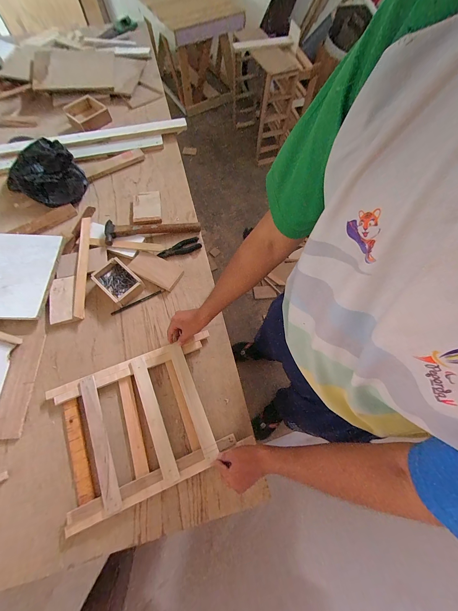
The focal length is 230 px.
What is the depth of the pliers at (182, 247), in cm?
76.2
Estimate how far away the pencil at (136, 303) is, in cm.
69.3
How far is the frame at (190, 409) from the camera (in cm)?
56.6
